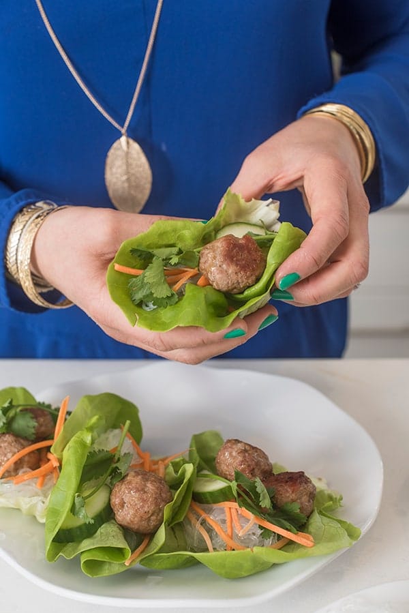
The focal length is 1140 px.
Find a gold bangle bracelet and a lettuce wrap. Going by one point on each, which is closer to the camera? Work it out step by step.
Gold bangle bracelet: pixel (24, 253), depth ≈ 77.7 cm
Lettuce wrap: pixel (261, 557), depth ≈ 65.0 cm
Comparison: 65.0 < 77.7
Closer: lettuce wrap
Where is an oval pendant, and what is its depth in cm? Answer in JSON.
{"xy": [127, 175], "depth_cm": 88.5}
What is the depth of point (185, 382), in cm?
86.6
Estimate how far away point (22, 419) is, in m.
0.74
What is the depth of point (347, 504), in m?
0.71
